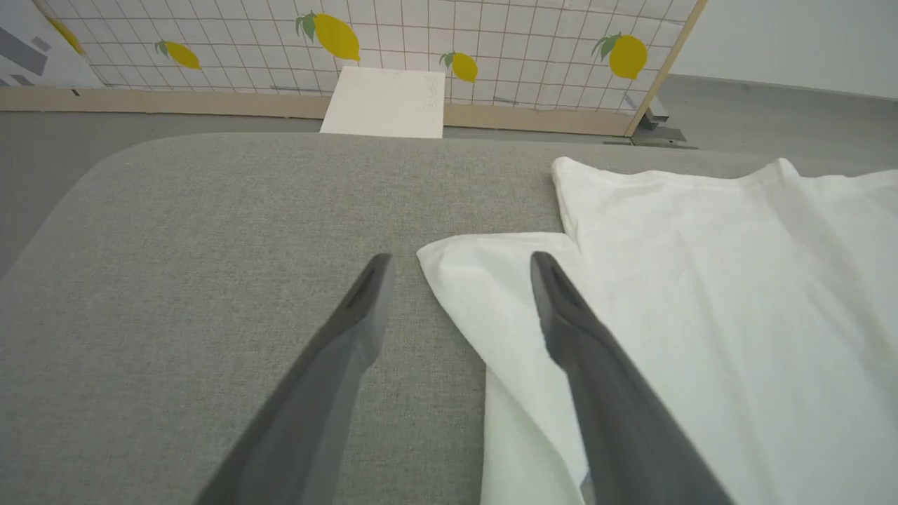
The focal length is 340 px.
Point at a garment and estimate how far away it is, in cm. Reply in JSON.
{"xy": [734, 272], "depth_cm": 23.1}
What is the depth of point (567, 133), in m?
0.860
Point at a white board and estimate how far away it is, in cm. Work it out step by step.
Position in the image: (388, 100)
Edge pixels: (331, 99), (442, 106)
Apparent size = √((442 - 331)² + (106 - 99)²) = 111 px
Actual size ≈ 21.9 cm
Depth = focal length · actual size / apparent size = 340 · 21.9 / 111 = 67.1 cm
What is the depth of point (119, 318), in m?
0.203
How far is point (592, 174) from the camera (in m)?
0.268
